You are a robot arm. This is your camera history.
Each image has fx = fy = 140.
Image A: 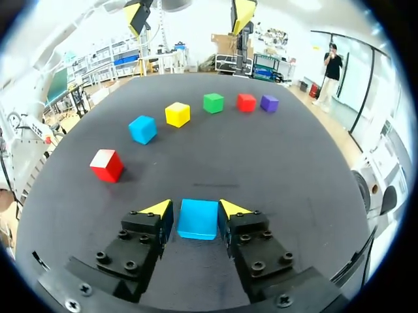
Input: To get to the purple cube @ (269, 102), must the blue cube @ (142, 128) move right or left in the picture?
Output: right
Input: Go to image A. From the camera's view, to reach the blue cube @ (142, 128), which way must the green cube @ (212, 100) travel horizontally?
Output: left
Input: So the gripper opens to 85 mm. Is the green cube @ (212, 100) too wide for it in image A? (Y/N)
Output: N
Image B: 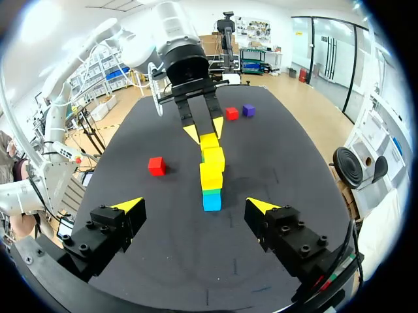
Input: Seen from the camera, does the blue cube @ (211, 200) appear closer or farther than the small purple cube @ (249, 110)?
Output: closer
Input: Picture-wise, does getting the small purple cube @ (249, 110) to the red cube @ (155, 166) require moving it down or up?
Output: down
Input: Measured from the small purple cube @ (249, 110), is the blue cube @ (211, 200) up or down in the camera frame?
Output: down
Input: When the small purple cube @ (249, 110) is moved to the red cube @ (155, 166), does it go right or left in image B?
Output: left
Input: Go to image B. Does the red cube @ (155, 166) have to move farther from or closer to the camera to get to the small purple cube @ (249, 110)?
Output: farther
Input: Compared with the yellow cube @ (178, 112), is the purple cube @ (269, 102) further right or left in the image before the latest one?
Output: right
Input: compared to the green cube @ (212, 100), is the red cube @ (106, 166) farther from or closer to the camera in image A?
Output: closer
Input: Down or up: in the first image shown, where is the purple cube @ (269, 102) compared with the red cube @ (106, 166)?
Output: up
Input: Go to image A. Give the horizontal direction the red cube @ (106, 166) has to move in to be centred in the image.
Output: right
